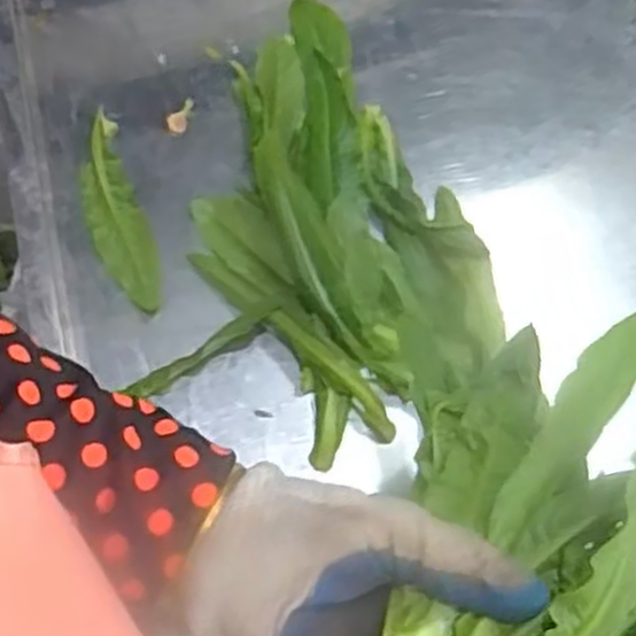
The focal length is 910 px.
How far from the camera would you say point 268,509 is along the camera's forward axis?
34.2 centimetres

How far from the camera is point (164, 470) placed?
34.3cm

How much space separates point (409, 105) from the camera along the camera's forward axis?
0.636 m

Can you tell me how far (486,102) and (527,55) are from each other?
0.051 m

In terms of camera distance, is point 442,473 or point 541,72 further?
point 541,72

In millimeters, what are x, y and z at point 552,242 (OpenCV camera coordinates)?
(153, -49, 600)

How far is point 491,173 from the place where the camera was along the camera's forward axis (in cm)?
61.7

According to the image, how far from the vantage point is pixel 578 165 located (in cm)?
61.8

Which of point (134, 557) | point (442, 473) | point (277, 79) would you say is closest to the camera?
point (134, 557)

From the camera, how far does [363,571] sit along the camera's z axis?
1.091 feet

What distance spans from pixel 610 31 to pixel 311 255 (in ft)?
0.982

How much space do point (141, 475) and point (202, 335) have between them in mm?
231

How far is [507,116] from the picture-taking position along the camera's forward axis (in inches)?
24.98

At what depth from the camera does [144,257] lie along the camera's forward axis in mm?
584

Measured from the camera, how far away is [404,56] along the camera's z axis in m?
0.652

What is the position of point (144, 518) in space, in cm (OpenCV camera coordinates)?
(-6.5, 7.4, 33.4)

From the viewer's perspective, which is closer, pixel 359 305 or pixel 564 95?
pixel 359 305

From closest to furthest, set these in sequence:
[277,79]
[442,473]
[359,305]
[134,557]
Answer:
[134,557], [442,473], [359,305], [277,79]

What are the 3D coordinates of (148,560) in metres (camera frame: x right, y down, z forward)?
(-0.063, 0.090, 0.332)

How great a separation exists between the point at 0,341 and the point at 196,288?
0.767ft

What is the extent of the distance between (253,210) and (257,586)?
302 millimetres

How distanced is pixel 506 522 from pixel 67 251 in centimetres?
35.4
